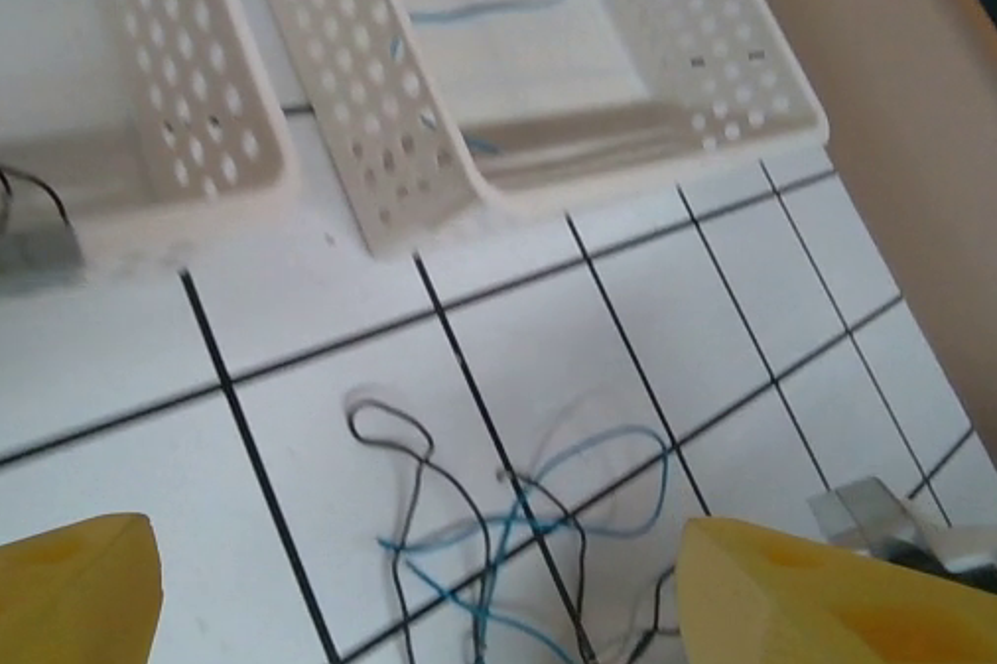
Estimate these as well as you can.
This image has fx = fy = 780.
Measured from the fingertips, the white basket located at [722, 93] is four hundred ten millimetres away.
